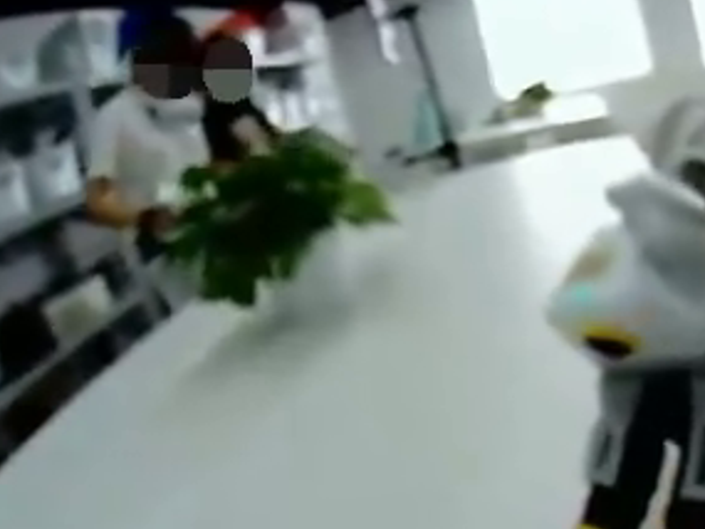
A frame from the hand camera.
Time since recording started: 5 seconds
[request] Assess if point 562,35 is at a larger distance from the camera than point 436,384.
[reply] Yes
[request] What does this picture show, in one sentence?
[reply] It is a blurry, tilted view of a white surface with a leafy green plant on it, two people beside shelves on the left, and a white and black object on the right.
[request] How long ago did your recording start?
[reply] It started 5 seconds ago.
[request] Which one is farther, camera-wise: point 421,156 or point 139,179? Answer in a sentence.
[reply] The more distant is point 421,156.
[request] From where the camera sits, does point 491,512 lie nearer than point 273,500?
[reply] Yes
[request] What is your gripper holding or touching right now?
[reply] I can't see my gripper clearly holding or touching anything.
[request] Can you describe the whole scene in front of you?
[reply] A long white surface stretches across a bright room, with a leafy green plant near its far left side. Two people stand behind the plant, next to shelves filled with pale items. A white and black object with yellow details is at the right edge, and there is a bright window at the back.
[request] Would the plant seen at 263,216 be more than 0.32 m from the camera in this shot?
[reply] Yes
